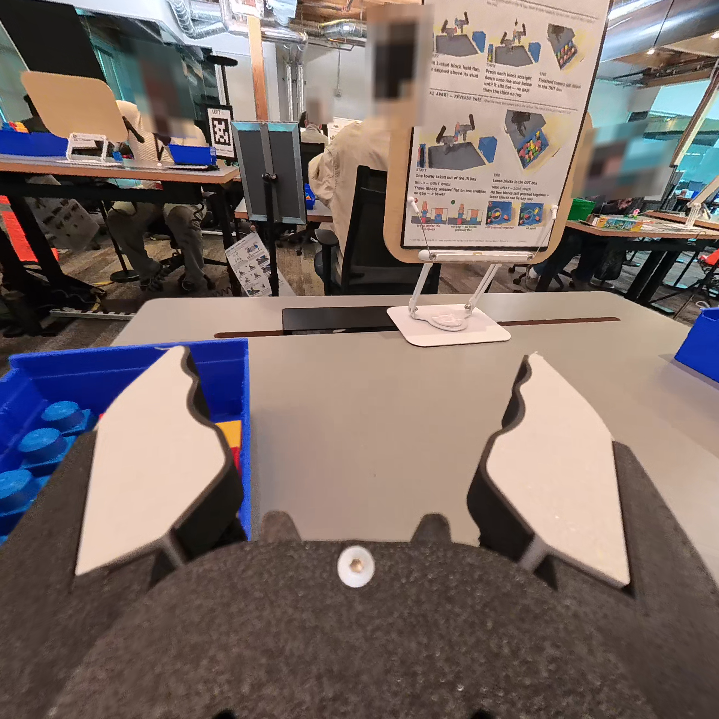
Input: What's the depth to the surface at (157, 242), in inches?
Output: The camera is 137.2 inches from the surface at (157, 242).
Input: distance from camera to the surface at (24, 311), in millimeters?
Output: 1687 millimeters.
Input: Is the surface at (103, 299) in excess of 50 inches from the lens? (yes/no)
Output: Yes
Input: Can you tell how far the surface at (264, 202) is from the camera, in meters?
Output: Estimated at 1.123 meters.
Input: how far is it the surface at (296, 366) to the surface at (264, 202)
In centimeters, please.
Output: Just about 91.4 centimeters.
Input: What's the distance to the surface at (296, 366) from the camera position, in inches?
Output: 18.8 inches, roughly.
